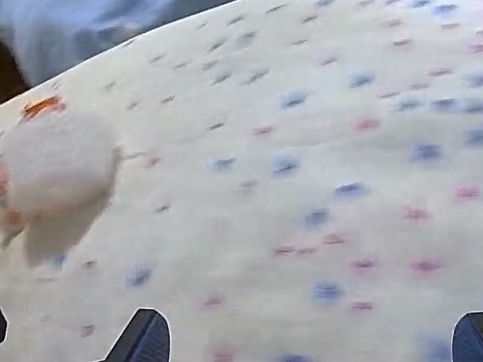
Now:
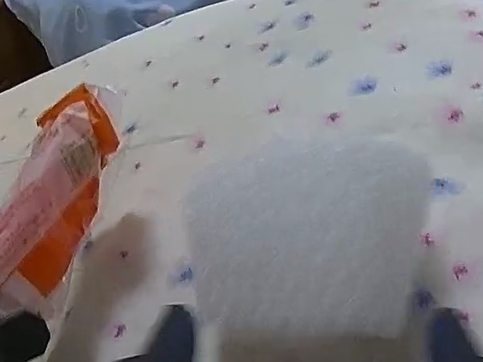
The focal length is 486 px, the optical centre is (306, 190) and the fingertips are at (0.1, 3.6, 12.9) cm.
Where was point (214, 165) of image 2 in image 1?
[165, 179]
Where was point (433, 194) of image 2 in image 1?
[346, 197]
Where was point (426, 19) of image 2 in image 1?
[355, 30]
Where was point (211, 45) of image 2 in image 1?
[165, 66]
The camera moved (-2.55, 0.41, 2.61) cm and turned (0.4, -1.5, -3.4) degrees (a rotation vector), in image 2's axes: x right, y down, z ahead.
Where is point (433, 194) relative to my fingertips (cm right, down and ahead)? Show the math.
In image 1: (346, 197)
Lens distortion: small
Corrected for the turn = (346, 197) rotated by (-0.4, 1.5, 3.4) degrees = (358, 203)
Parallax in x = 358 - 433 = -75 px
Pixels from centre = 358 - 306 = 52 px
Depth = (focal length * move right - pixels from centre * move ahead) / parallax = (486 * (-2.55) - 52 * 2.61) / (-75) = (-1239.3 - 135.72) / (-75) = -1375.02 / (-75) = 18.3 cm
Right of the camera = (x - centre x) * depth / focal length = (433 - 306) * 18.3 / 486 = 4.8 cm
Down from the camera = (y - centre y) * depth / focal length = (194 - 190) * 18.3 / 486 = 0.2 cm
From the fingertips = (right, down, depth) - fingertips = (4.8, 0.2, 18.3) - (0.1, 3.6, 12.9) = (4.7, -3.4, 5.4) cm
Between the fingers? no
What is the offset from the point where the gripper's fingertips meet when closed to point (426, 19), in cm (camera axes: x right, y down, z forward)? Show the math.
In image 1: (355, 30)
Lens distortion: too large to triangulate
Depth by eye: about 25.8 cm
Right of the camera: about 6.8 cm
Down from the camera: about -9.7 cm
From the fingertips = (right, down, depth) - fingertips = (6.8, -9.7, 25.8) - (0.1, 3.6, 12.9) = (6.7, -13.3, 12.9) cm
Between the fingers? no
